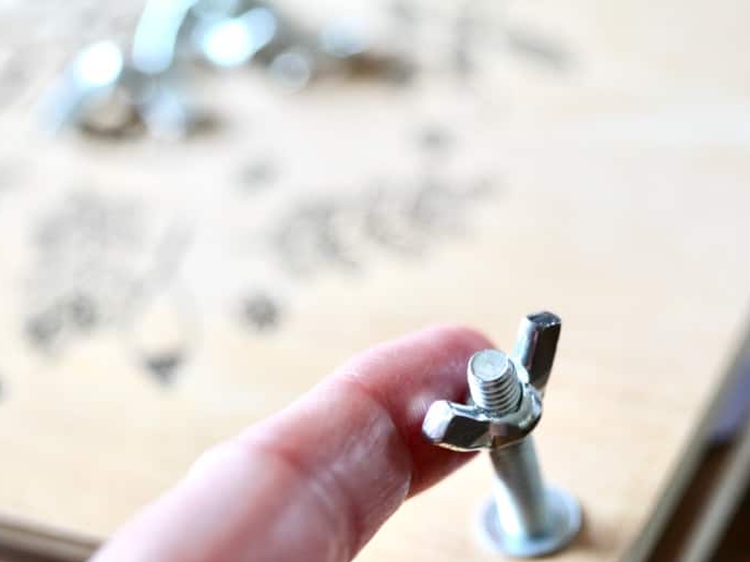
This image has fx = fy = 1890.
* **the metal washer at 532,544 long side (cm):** 1.4
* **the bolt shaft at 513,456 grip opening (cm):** 0.5
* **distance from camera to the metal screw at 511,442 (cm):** 22.0
